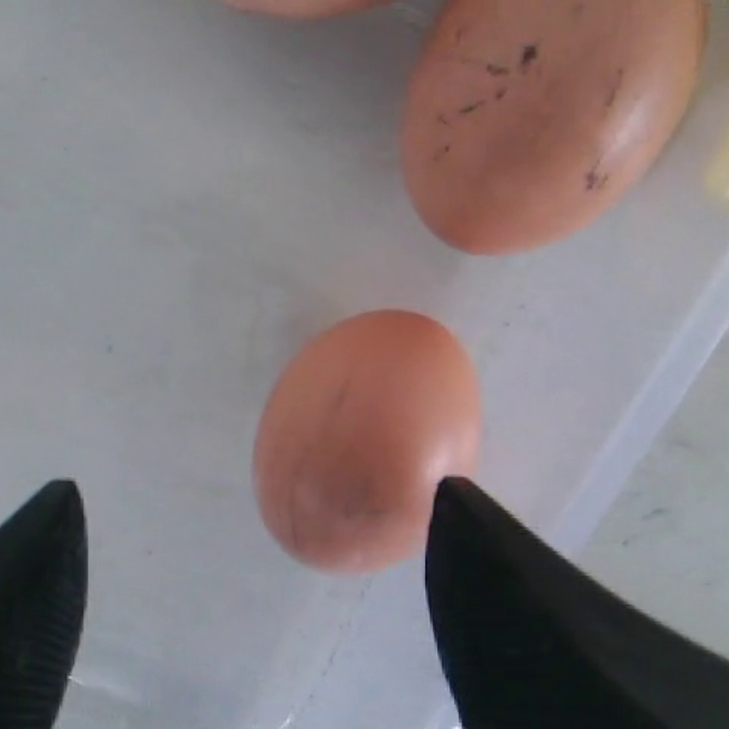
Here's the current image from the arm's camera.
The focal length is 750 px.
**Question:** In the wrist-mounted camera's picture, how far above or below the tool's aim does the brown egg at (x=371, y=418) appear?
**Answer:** up by 1.2 cm

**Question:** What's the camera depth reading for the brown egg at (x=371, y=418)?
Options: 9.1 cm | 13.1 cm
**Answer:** 13.1 cm

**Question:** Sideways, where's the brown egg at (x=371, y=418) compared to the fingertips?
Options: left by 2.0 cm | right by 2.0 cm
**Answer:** right by 2.0 cm

